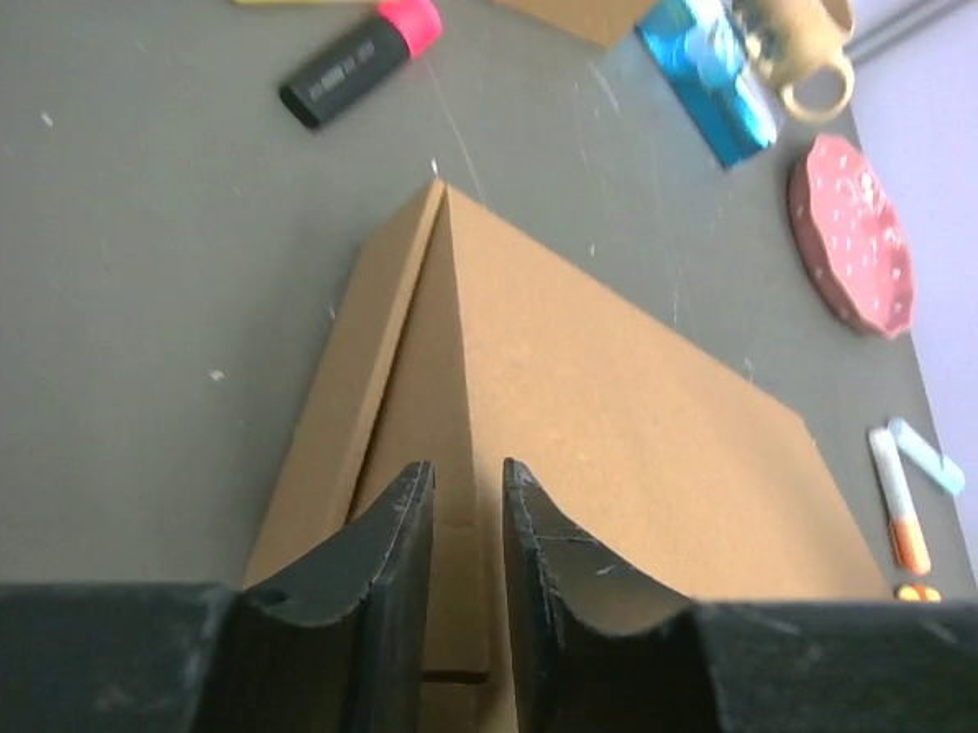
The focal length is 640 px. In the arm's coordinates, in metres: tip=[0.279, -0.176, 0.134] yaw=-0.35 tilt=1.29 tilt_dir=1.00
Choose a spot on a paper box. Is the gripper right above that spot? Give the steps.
Paper box: at (476, 351)
Where the gripper would land: (460, 478)
Gap right in the image ≈ 0.016 m
Gap up in the image ≈ 0.041 m
Image right, in the arm's axes = (cos(yaw), sin(yaw)) = (cos(-0.35), sin(-0.35)) = (0.939, -0.343)
Image up, in the arm's axes = (-sin(yaw), cos(yaw)) = (0.343, 0.939)
Move = gap right × image right + gap up × image up = 0.016 × (0.939, -0.343) + 0.041 × (0.343, 0.939) = (0.029, 0.033) m
Goal = tip + move = (0.279, -0.176) + (0.029, 0.033) = (0.308, -0.143) m
Distance to move = √(0.029² + 0.033²) = 0.044 m
Lined up (within 0.02 m)? 0.044 ≥ 0.02, so no
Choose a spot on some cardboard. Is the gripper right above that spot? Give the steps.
Cardboard: at (604, 23)
Where the gripper would land: (460, 478)
Gap right in the image ≈ 0.173 m
Gap up in the image ≈ 0.340 m
Image right, in the arm's axes = (cos(yaw), sin(yaw)) = (cos(-0.35), sin(-0.35)) = (0.939, -0.343)
Image up, in the arm's axes = (-sin(yaw), cos(yaw)) = (0.343, 0.939)
Move = gap right × image right + gap up × image up = 0.173 × (0.939, -0.343) + 0.340 × (0.343, 0.939) = (0.279, 0.260) m
Goal = tip + move = (0.279, -0.176) + (0.279, 0.260) = (0.558, 0.084) m
Distance to move = √(0.279² + 0.260²) = 0.381 m
Lined up (within 0.02 m)? 0.381 ≥ 0.02, so no
